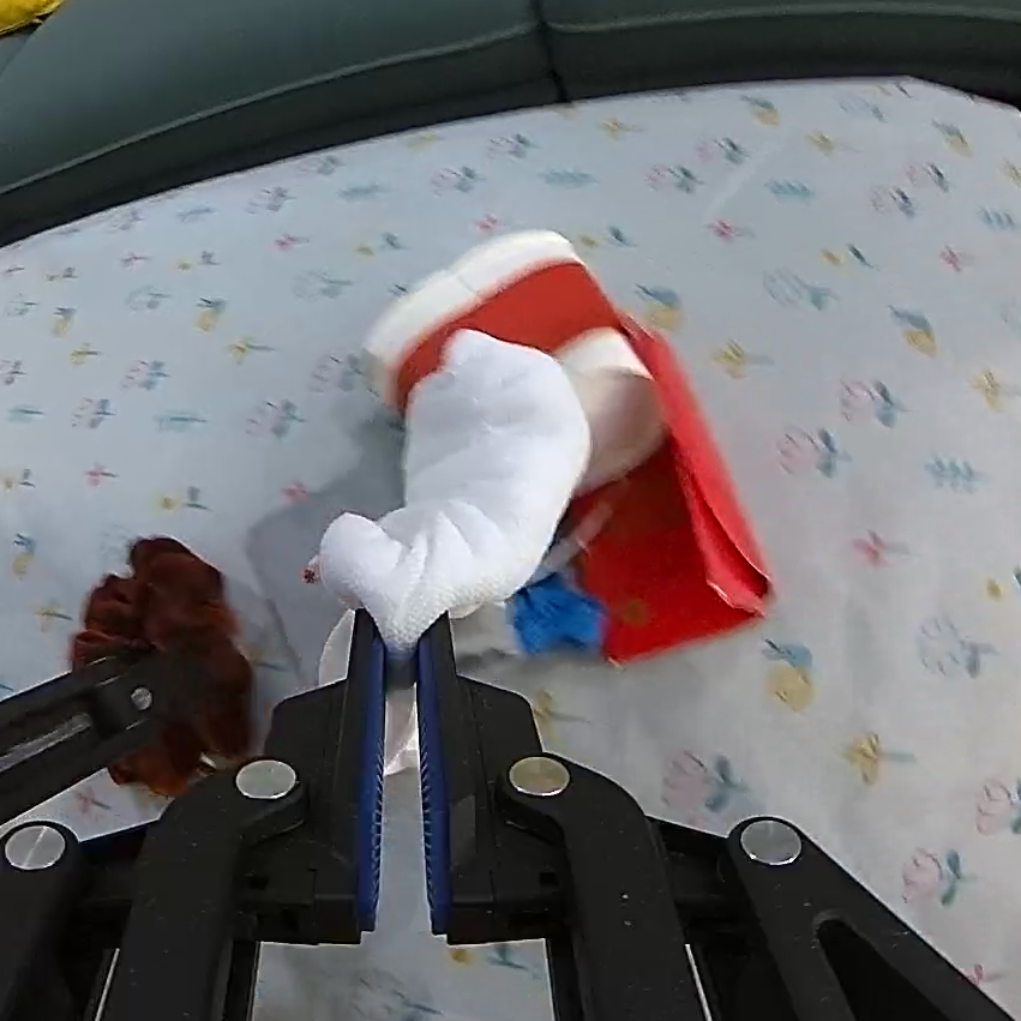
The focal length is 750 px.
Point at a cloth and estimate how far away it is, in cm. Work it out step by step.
Location: (494, 426)
Edges: (404, 459), (548, 549)
Size in pixels = sqrt((548 - 404)^2 + (549 - 459)^2) = 170 px
Real size: about 3.4 cm
Depth = focal length * real size / size in pixels = 750 * 3.4 / 170 = 15.0 cm
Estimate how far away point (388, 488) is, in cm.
25.5
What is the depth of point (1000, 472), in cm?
18.7
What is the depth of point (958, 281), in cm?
22.3
